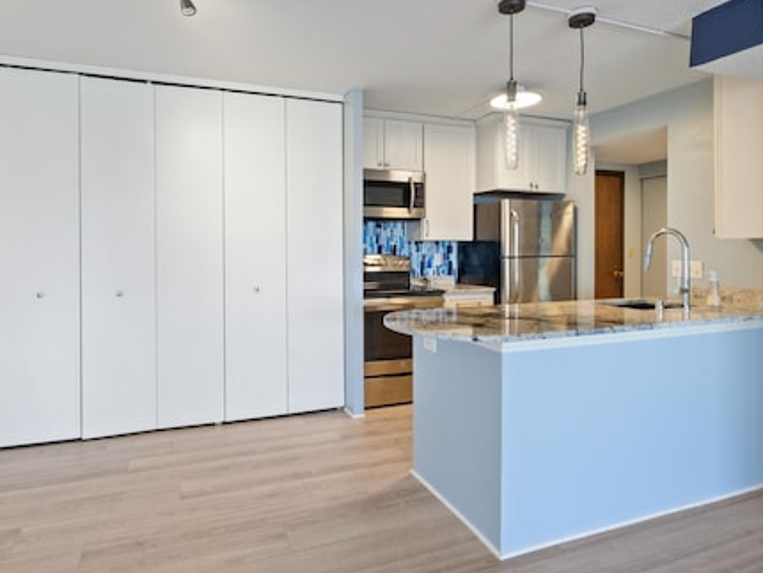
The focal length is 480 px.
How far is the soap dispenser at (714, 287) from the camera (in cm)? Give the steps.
Opposite edges: (714, 270), (714, 307)
Physical span ~ 22.1 cm
Span in pixels = 307 - 270 = 37 px
Depth = focal length * physical span / span in pixels = 480 * 22.1 / 37 = 286.7 cm
